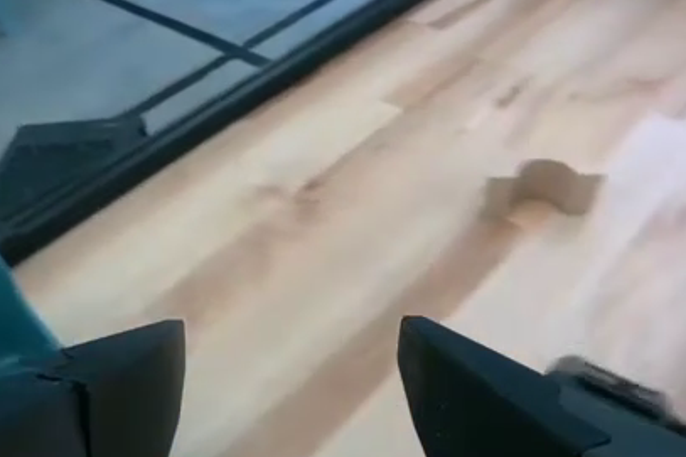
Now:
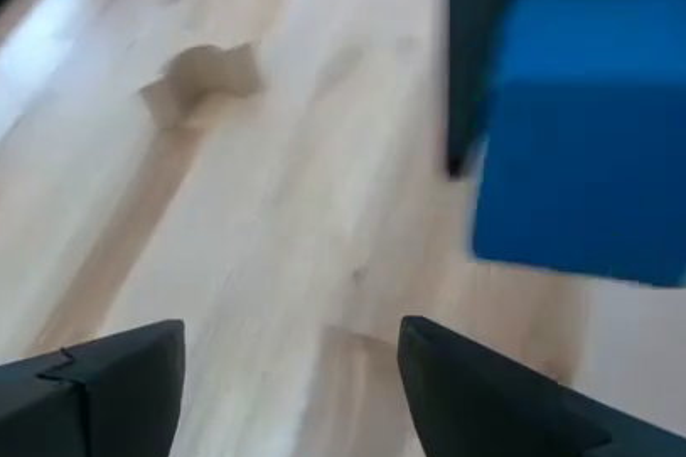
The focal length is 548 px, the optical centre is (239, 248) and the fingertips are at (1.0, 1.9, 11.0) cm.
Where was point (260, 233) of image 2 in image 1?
[573, 337]
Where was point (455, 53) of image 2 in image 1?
out of view
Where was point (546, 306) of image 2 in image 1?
out of view
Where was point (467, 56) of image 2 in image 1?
out of view
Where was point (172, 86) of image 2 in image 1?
[516, 185]
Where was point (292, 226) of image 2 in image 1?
[604, 342]
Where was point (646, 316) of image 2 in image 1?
out of view
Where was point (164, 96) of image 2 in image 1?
[503, 190]
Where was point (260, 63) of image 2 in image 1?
[599, 193]
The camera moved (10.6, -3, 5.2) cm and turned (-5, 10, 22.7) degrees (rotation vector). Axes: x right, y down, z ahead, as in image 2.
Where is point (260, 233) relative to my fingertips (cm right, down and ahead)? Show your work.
Same point in image 1: (573, 337)
Lens distortion: small
Without the rotation = (573, 337) rotated by (5, -10, -22.7) degrees = (454, 178)
Disparity in x = 454 - 260 = 194 px
Pixels from centre = 454 - 239 = 215 px
Depth = (focal length * move right - pixels from centre * move ahead) / disparity = (548 * 10.6 - 215 * 5.2) / 194 = (5808.8 - 1118) / 194 = 4690.8 / 194 = 24.2 cm
Right of the camera = (x - centre x) * depth / focal length = (260 - 239) * 24.2 / 548 = 0.9 cm
Down from the camera = (y - centre y) * depth / focal length = (233 - 248) * 24.2 / 548 = -0.7 cm
Offset = (right, down, depth) - fingertips = (0.9, -0.7, 24.2) - (1.0, 1.9, 11.0) = (-0.1, -2.6, 13.2) cm
Would the fingertips close on that exact spot? no
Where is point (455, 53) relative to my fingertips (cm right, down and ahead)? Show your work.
Same point in image 1: out of view, so can't triangulate
Estimated depth ≈ 9.5 cm
Right of the camera = (x - centre x) * depth / focal length = (455 - 239) * 9.5 / 548 = 3.7 cm
Down from the camera = (y - centre y) * depth / focal length = (53 - 248) * 9.5 / 548 = -3.4 cm
Offset = (right, down, depth) - fingertips = (3.7, -3.4, 9.5) - (1.0, 1.9, 11.0) = (2.7, -5.3, -1.5) cm
Would the fingertips close on that exact spot? no
